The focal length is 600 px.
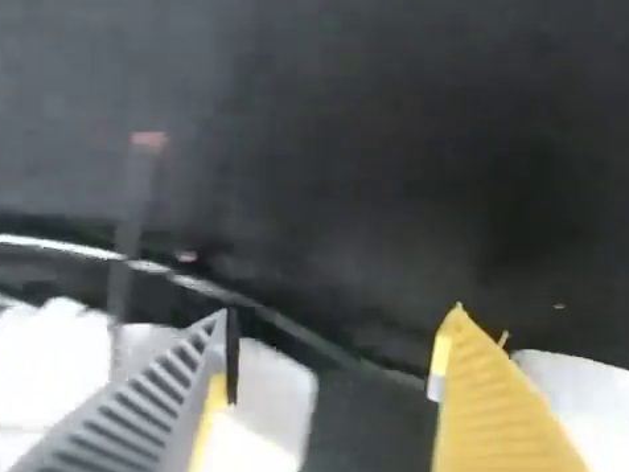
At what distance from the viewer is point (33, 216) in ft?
0.399

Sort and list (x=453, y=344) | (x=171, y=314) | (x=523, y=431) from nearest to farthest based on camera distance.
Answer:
(x=523, y=431) → (x=453, y=344) → (x=171, y=314)

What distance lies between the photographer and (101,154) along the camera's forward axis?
0.380 ft

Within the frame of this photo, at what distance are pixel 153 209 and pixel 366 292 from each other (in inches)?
1.99

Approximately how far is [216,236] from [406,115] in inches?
1.80

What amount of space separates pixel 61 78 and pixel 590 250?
113 millimetres

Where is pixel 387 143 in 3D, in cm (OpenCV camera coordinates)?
(1.4, -1.8, 11.9)

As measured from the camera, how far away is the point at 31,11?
101 mm

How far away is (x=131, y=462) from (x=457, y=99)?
84mm

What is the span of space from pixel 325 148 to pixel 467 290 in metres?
0.047

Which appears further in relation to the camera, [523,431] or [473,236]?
[473,236]

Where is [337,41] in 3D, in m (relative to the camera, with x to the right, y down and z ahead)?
(0.004, -0.035, 0.108)

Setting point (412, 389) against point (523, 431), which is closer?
point (523, 431)

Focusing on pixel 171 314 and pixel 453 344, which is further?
pixel 171 314

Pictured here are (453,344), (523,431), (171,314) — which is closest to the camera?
(523,431)

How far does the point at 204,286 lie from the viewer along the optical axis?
5.22 inches

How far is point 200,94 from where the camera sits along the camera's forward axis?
0.364 ft

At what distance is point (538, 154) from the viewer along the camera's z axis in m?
0.122

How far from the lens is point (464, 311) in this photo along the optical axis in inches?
5.53

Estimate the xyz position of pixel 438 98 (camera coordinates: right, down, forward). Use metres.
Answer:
(0.023, -0.026, 0.115)

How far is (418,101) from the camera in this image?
0.376 ft

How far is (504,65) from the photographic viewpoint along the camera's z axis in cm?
11.3
